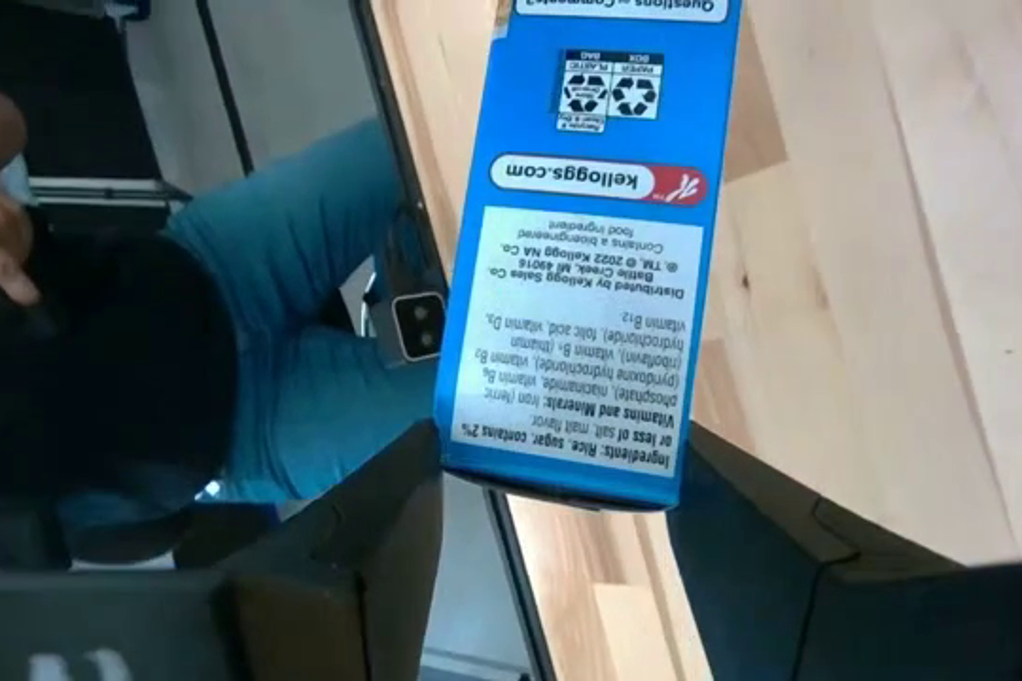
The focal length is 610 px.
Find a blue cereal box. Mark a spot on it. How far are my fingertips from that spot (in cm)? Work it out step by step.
Where the fingertips would meet: at (547, 448), depth ~ 10.9 cm
Blue cereal box: at (578, 301), depth ~ 9.9 cm
Ahead = object depth - fingertip depth = 9.9 - 10.9 = -1.0 cm
Right of the fingertips ~ 0.4 cm
Down from the fingertips ~ -2.6 cm
Straight-line distance = sqrt(ahead**2 + right**2 + down**2) = sqrt((-1.0)**2 + 0.4**2 + (-2.6)**2) = 2.8 cm
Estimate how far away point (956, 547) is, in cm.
26.4
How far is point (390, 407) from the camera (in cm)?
83.5
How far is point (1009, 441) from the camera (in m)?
0.246
